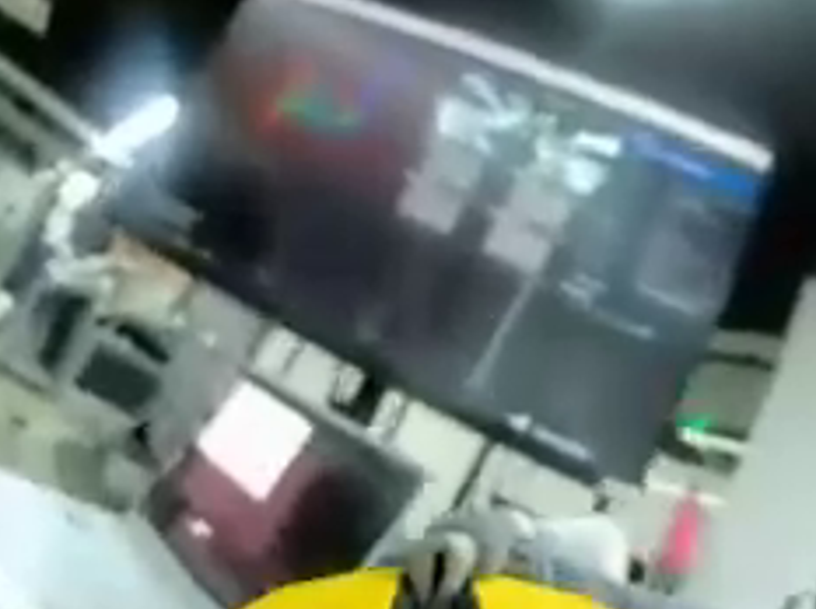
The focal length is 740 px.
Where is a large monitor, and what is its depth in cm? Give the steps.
Pixel: (471, 257)
Endpoints: (372, 368), (527, 58)
Apparent span = √((527 - 372)² + (368 - 58)²) = 347 px
Physical span ≈ 34.1 cm
Distance from the camera = focal length · physical span / apparent span = 740 · 34.1 / 347 = 72.7 cm
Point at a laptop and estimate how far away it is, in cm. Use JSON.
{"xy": [246, 467], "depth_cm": 72.4}
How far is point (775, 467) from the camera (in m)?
2.632
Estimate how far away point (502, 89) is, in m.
0.725
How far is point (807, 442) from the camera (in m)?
2.603
